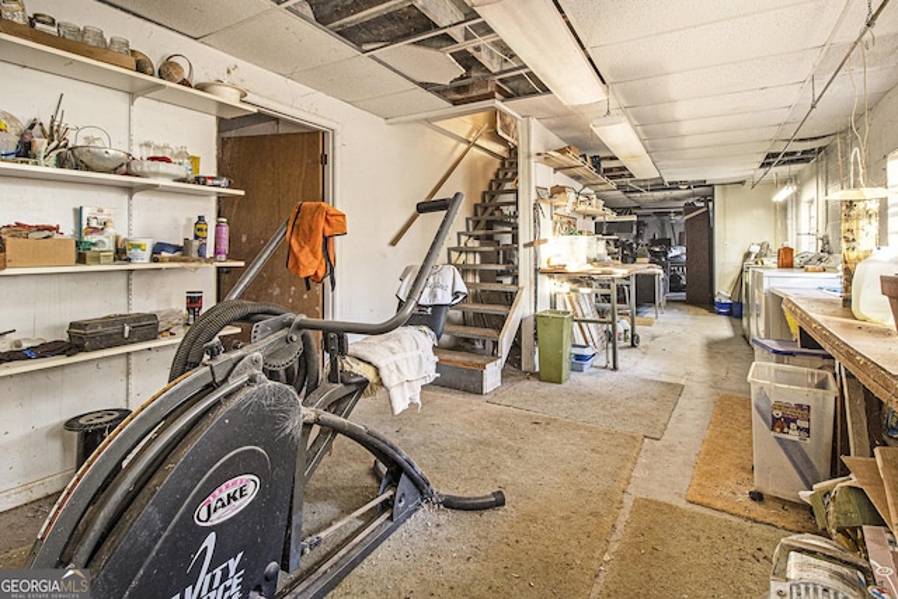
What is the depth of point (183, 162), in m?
2.619
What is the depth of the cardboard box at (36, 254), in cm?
200.8
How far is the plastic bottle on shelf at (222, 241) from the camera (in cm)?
277.9
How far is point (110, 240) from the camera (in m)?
2.355
